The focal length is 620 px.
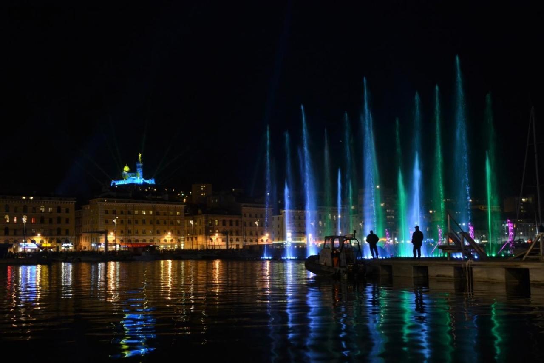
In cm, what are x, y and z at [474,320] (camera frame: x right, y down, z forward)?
(537, 367, 1636)

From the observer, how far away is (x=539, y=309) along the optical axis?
60.5 feet

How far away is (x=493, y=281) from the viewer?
28.3 m

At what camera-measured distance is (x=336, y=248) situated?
117ft

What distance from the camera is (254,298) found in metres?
23.4

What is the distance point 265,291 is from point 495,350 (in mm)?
15352

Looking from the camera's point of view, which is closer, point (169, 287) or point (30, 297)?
point (30, 297)

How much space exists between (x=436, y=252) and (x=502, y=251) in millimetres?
8326

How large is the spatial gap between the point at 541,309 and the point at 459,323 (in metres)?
4.17

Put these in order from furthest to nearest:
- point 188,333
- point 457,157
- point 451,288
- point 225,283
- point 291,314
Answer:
point 457,157, point 225,283, point 451,288, point 291,314, point 188,333

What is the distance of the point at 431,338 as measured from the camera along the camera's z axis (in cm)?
1356

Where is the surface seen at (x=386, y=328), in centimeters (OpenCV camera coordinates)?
(280, 359, 1515)

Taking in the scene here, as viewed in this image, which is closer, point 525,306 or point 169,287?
point 525,306

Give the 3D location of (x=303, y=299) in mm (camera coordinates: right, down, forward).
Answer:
(1155, 4353, 22875)

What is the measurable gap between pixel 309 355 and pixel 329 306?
8.54 metres

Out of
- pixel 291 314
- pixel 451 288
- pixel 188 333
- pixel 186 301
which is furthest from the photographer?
pixel 451 288

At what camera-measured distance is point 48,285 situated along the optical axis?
3369 cm

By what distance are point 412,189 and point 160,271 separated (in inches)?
1413

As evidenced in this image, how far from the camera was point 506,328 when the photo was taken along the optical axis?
14.9 metres

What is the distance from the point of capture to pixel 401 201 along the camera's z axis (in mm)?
72562

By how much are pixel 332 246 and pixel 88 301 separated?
52.6ft

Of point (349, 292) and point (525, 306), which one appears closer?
point (525, 306)

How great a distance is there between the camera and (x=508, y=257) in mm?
30703
